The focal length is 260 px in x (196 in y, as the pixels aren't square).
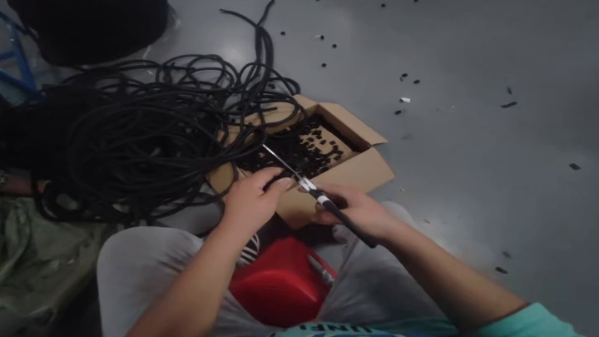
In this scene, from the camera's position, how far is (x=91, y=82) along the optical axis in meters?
1.211

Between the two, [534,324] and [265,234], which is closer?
[534,324]

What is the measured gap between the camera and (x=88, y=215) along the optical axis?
37.20 inches

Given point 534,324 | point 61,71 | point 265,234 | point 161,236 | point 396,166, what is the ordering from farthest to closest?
point 61,71 > point 396,166 > point 265,234 > point 161,236 > point 534,324

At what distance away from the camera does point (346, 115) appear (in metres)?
1.053

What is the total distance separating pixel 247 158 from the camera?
3.294 feet

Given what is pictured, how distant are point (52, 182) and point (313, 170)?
1.056 m

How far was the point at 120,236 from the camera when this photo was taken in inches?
16.36

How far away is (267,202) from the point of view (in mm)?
299

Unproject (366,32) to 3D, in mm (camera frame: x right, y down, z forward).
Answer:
(339, -914, 1305)

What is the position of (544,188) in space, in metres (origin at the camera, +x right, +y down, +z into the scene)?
(0.884, 0.089, 1.063)

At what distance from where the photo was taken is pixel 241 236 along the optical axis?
0.282 metres

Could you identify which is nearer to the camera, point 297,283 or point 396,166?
point 297,283

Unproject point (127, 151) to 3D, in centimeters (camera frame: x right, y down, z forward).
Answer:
(-62.4, -7.9, 89.7)

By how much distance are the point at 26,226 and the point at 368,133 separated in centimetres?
126.4

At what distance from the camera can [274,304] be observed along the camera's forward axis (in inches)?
16.68

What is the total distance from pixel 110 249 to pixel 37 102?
3.313ft

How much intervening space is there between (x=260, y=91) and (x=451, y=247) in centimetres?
104.3

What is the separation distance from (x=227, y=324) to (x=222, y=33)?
5.320 ft

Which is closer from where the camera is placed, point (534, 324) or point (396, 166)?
point (534, 324)

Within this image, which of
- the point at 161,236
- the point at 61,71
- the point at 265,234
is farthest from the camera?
the point at 61,71

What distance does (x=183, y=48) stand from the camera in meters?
1.302

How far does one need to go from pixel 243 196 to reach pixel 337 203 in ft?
0.378
